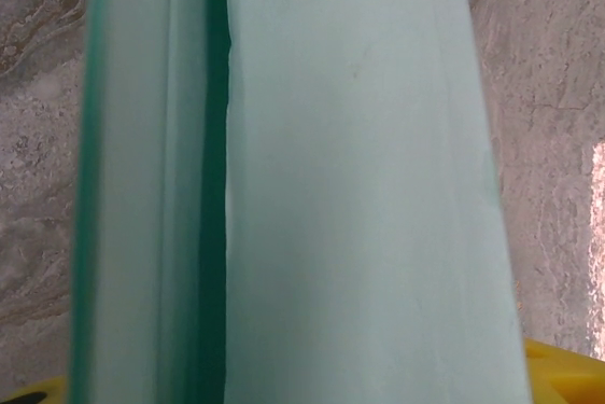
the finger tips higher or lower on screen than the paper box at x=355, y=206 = lower
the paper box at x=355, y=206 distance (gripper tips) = 5 cm
